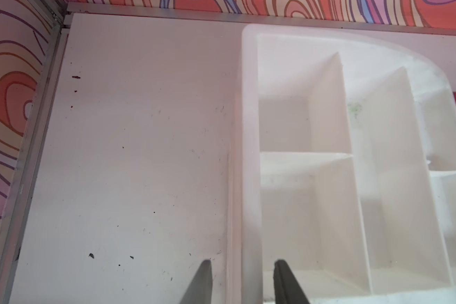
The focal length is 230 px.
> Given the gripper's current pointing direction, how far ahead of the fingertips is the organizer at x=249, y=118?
5 centimetres.
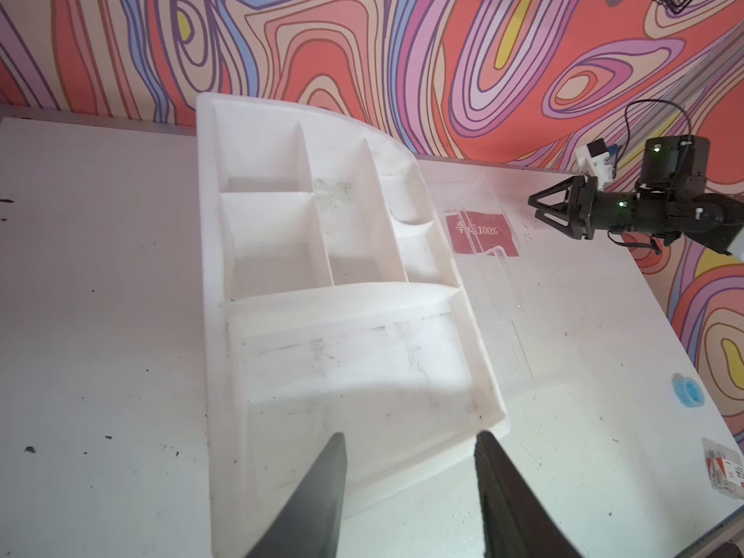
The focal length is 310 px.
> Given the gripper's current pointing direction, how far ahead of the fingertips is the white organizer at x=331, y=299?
10 centimetres.
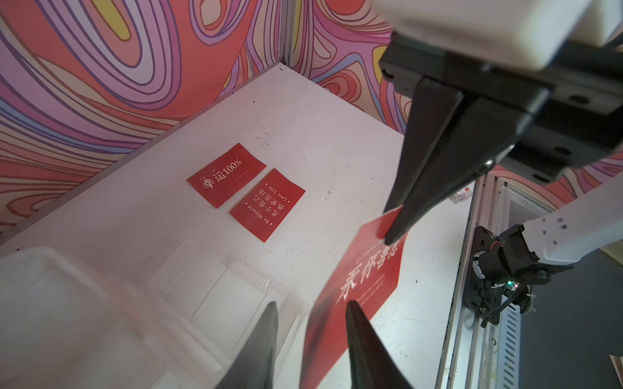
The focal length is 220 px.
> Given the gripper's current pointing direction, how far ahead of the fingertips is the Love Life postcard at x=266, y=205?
35 centimetres.
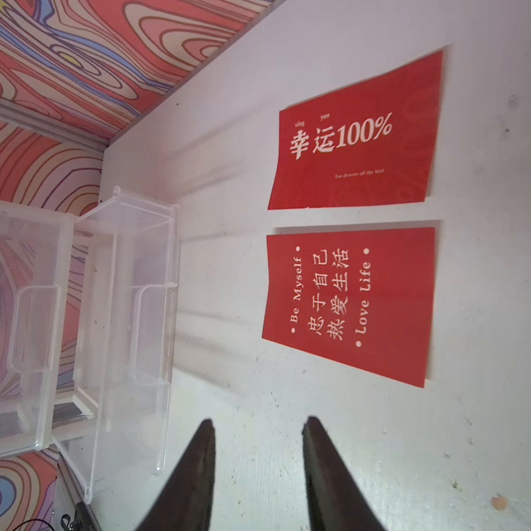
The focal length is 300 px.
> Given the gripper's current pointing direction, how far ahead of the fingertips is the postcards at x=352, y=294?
13 centimetres.
